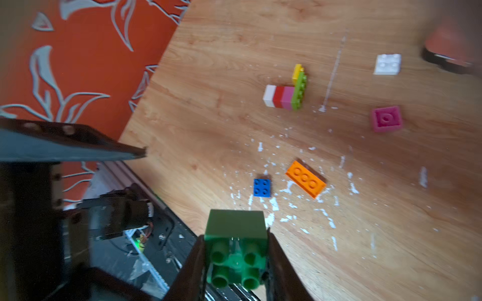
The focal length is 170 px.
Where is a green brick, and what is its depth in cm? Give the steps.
Pixel: (236, 234)
Endpoints: (206, 248), (267, 250)
Size in the image = sqrt((267 - 206)**2 + (250 - 248)**2) = 61 px
Physical size ~ 3.0 cm
Depth = focal length * physical size / size in the image = 170 * 3.0 / 61 = 8.4 cm
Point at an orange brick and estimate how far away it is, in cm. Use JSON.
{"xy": [298, 173], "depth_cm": 31.3}
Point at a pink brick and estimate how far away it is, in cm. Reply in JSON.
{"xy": [288, 91], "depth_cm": 33.8}
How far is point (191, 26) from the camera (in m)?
0.577
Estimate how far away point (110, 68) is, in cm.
54.2
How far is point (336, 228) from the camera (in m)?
0.277
